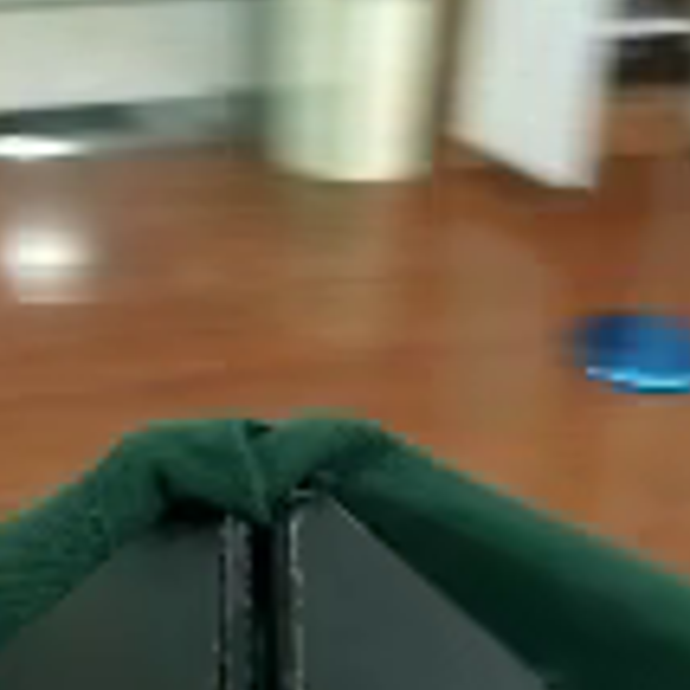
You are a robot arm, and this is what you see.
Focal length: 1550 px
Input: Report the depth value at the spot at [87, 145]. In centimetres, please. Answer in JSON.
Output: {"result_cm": 161}
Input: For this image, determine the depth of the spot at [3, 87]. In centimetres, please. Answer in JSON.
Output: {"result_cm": 154}
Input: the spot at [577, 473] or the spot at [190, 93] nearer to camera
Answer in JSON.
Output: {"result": "spot at [577, 473]"}
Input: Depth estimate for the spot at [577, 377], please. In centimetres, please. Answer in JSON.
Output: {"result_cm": 134}
